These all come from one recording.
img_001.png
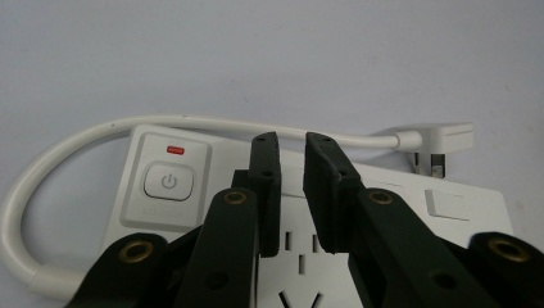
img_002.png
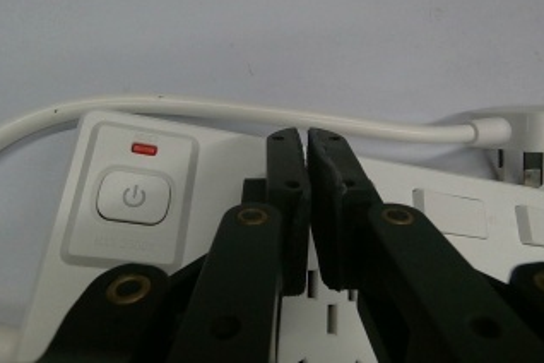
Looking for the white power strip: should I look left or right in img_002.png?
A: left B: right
B
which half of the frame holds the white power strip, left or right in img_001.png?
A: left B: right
A
